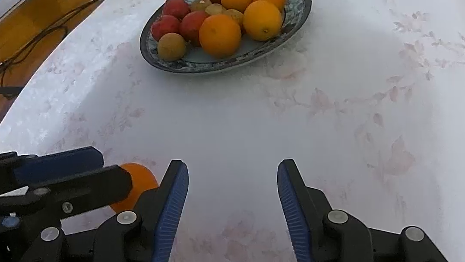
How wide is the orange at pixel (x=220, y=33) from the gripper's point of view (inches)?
Best guess: 1.4 in.
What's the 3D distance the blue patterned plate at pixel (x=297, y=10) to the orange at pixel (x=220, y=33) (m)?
~0.084 m
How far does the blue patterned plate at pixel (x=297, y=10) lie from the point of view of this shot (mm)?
Approximately 237 mm.
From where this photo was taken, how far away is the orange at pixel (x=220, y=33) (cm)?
Maybe 20.6 cm.
